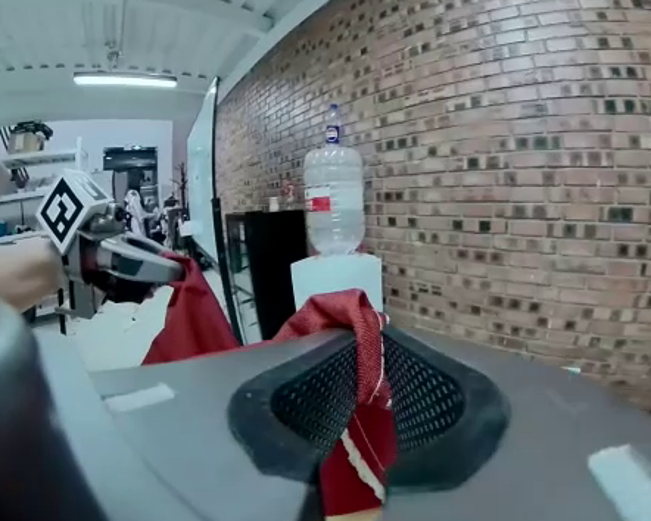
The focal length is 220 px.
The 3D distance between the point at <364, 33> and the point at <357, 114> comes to 47.5 centimetres.
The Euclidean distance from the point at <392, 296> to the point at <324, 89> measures 126.1 centimetres.
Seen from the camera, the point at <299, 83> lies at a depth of 126.3 centimetres.
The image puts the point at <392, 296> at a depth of 112.0 centimetres.
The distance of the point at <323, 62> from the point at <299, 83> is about 25.5 centimetres.
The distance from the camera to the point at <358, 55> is 87.2 centimetres.
